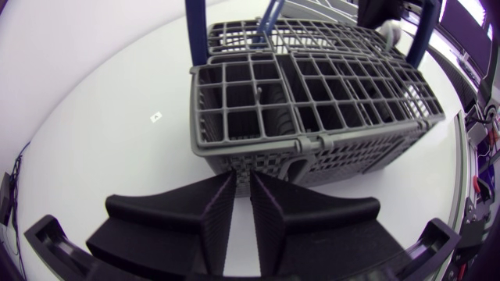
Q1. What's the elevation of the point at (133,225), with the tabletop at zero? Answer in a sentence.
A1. Its height is 15 cm.

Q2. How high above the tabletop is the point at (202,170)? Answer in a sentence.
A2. It's 0 cm up.

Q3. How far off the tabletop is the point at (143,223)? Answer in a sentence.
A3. Its height is 15 cm.

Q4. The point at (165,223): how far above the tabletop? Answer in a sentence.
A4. Its height is 15 cm.

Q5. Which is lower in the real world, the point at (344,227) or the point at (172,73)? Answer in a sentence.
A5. The point at (172,73) is lower.

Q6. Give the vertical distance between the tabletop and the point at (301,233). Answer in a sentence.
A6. Its height is 14 cm.

